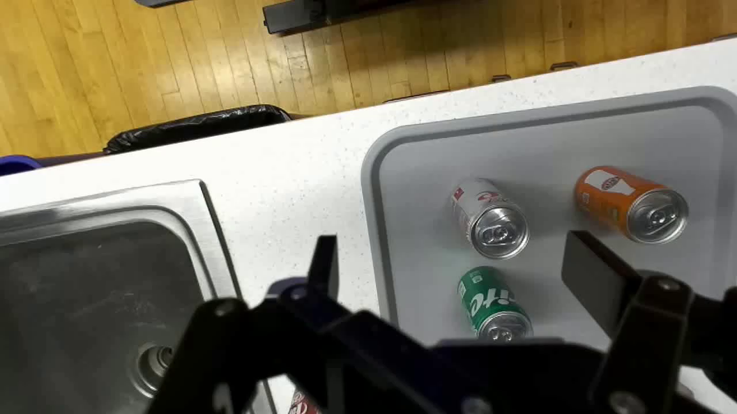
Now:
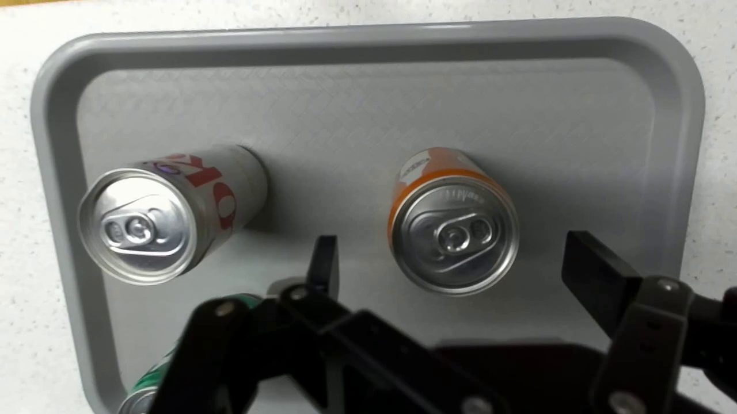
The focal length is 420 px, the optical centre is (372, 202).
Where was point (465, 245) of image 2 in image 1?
[662, 220]
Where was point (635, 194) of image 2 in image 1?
[714, 178]
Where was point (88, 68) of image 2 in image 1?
[392, 145]
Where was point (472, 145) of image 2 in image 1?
[619, 161]
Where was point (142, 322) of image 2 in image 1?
[414, 292]
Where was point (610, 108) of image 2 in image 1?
[697, 133]
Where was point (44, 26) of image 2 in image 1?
[360, 122]
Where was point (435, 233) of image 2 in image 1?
[648, 216]
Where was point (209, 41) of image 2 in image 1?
[473, 122]
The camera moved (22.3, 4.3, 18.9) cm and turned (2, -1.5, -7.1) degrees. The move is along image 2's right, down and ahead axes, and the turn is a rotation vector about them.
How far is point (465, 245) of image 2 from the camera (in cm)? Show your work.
In image 1: (662, 220)
Lens distortion: small
With the camera's turn undone = (662, 220) rotated by (-2, 1.5, 7.1) degrees = (674, 272)
Shift in x = 674 - 465 = 209 px
Pixels from centre = 674 - 372 = 302 px
Depth = (focal length × move right - pixels from centre × move ahead) / shift = (420 × 22.3 - 302 × 18.9) / 209 = (9366 - 5707.8) / 209 = 3658.2 / 209 = 17.5 cm
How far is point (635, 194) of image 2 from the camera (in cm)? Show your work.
In image 1: (714, 178)
Lens distortion: small
With the camera's turn undone = (714, 178) rotated by (-2, 1.5, 7.1) degrees = (732, 236)
Shift in x = 732 - 635 = 97 px
Pixels from centre = 732 - 372 = 360 px
Depth = (focal length × move right - pixels from centre × move ahead) / shift = (420 × 22.3 - 360 × 18.9) / 97 = (9366 - 6804) / 97 = 2562 / 97 = 26.4 cm
